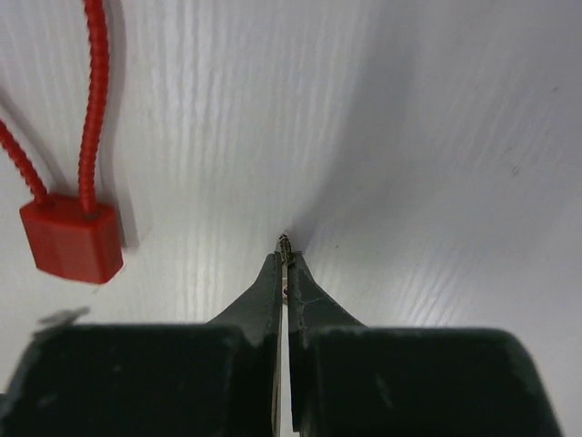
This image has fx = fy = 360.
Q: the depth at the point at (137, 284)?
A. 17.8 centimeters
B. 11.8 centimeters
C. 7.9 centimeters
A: A
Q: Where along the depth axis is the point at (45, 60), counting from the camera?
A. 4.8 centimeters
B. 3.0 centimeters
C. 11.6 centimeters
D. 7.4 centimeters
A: C
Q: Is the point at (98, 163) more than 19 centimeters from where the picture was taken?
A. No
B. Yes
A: A
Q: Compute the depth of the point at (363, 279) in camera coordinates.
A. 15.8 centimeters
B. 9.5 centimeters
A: A
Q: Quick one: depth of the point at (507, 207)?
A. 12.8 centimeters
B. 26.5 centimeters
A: A
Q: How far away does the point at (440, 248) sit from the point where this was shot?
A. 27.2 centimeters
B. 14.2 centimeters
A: B
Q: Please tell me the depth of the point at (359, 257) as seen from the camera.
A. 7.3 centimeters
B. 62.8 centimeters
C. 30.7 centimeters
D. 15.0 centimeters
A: D
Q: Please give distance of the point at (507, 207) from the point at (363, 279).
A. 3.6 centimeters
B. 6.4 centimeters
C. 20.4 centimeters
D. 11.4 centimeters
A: B
